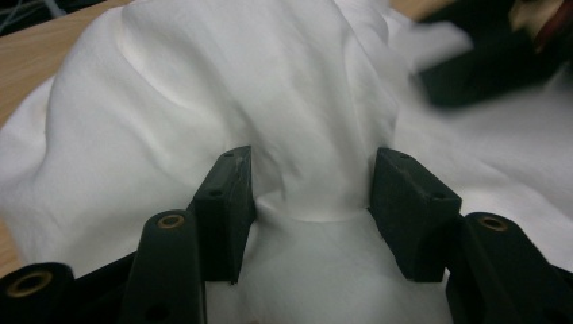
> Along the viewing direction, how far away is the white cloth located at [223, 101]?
The white cloth located at [223, 101] is at a depth of 12.0 cm.
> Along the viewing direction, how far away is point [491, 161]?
Point [491, 161] is at a depth of 14.1 cm.
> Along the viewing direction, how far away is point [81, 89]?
Point [81, 89] is at a depth of 12.6 cm.
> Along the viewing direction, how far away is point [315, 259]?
Point [315, 259] is at a depth of 10.0 cm.
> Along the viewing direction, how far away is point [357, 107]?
Point [357, 107] is at a depth of 11.5 cm.
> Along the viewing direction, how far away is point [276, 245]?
Point [276, 245] is at a depth of 10.8 cm.
